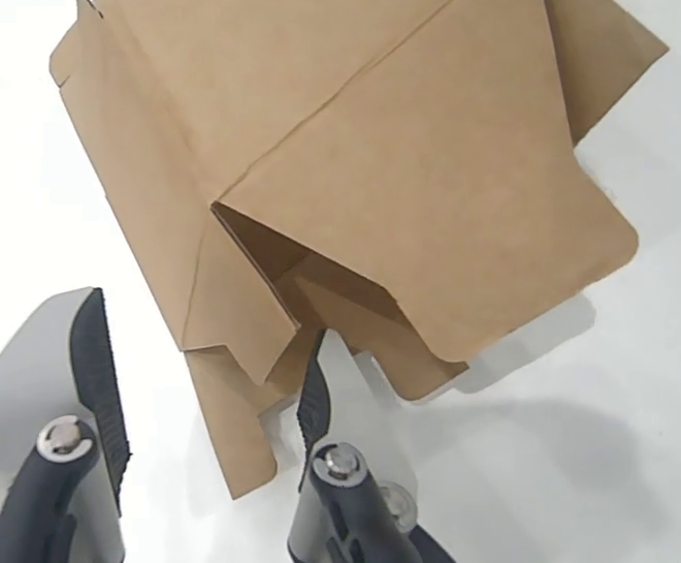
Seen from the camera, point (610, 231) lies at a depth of 9.6cm.
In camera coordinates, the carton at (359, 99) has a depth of 10.9cm.
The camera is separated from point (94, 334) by 9.9cm.
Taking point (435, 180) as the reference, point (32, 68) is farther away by 14.2cm.
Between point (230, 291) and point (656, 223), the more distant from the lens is point (656, 223).
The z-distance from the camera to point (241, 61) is 11.9cm.
